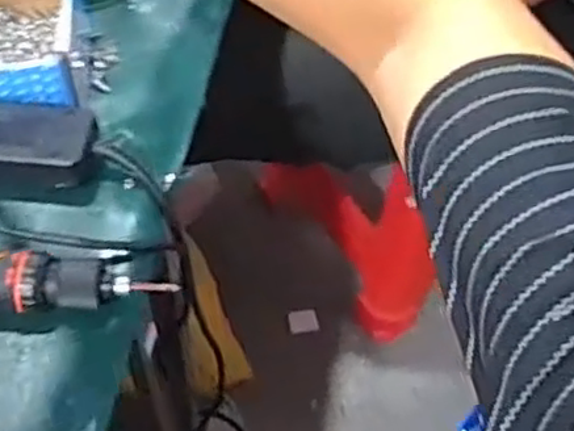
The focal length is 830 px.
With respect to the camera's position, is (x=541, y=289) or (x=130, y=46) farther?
(x=130, y=46)

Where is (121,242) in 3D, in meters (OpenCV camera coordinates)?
(-0.118, 0.018, 0.595)

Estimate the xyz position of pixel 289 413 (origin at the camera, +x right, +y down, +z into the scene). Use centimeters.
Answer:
(0.5, 30.2, 130.4)

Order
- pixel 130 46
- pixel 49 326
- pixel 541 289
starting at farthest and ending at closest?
pixel 130 46, pixel 49 326, pixel 541 289

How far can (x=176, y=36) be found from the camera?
674 mm

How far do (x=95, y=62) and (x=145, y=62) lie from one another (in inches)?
1.60

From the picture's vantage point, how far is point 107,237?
0.594 meters

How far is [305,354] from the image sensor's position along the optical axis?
1324 mm

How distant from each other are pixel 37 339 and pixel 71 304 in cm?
3.9

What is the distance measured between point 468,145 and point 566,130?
34 millimetres

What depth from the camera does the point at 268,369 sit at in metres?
1.325

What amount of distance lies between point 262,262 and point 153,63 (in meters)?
0.728

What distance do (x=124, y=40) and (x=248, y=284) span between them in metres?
0.729

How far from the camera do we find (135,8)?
0.690 meters

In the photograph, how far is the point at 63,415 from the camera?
1.723ft

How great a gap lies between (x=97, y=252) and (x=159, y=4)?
233mm

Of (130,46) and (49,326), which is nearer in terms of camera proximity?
(49,326)

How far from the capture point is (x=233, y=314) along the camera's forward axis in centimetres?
135.1

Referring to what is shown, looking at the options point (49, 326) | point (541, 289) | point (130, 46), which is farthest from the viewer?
point (130, 46)

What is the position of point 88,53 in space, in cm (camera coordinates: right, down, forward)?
(-16.1, -13.3, 67.0)

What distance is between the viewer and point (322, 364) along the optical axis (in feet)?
4.310

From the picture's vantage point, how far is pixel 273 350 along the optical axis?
1331 mm
